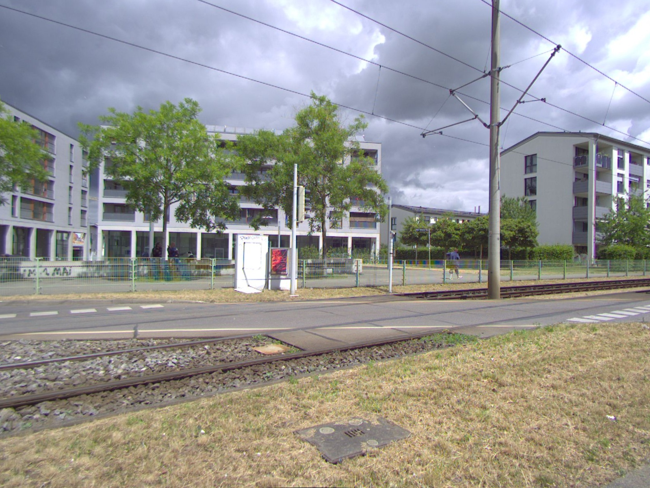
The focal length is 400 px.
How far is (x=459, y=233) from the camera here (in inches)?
1314

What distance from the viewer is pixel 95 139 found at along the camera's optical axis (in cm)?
1444

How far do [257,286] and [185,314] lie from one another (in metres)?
5.25

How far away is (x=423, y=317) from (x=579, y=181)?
4650cm

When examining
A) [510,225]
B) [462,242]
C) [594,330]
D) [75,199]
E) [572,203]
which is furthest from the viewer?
[75,199]

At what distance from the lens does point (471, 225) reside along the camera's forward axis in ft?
106

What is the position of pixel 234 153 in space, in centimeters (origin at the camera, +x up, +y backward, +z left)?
(381, -1756, 402)

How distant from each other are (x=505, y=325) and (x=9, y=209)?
51.6 meters

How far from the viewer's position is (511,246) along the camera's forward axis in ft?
129

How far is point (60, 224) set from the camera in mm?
52141

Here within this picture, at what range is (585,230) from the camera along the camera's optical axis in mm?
44831

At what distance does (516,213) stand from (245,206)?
32.6 metres

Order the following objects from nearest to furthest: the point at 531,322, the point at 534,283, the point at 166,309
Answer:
the point at 531,322 < the point at 166,309 < the point at 534,283

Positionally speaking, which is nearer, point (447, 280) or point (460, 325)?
point (460, 325)

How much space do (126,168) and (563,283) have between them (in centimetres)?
2076

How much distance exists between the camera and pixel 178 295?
10627 mm

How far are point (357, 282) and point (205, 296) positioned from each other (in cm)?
734

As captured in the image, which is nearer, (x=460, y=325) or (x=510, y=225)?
(x=460, y=325)

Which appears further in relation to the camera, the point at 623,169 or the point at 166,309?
the point at 623,169

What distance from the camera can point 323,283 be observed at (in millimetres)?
15911

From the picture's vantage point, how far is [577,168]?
4738cm

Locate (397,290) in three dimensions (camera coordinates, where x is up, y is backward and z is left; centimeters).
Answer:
(-152, -1385, -249)

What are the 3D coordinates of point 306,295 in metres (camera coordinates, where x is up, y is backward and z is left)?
(-1.45, -11.61, 0.53)
